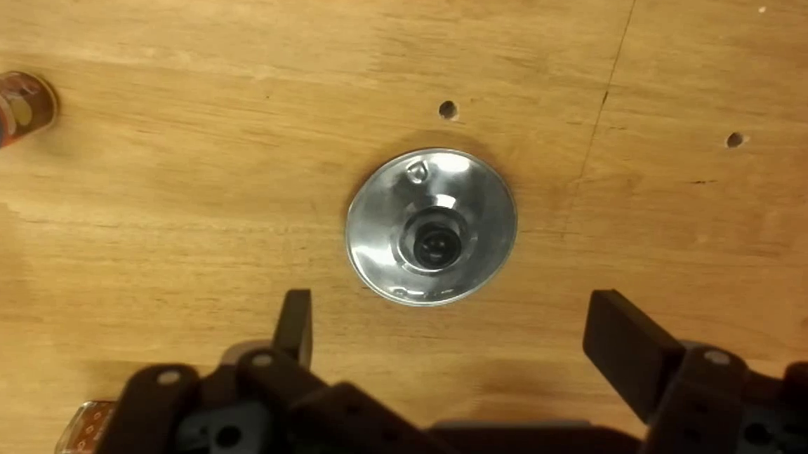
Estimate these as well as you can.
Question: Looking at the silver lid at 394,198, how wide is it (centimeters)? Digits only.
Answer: 9.4

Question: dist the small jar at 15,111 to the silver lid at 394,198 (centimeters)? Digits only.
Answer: 17.4

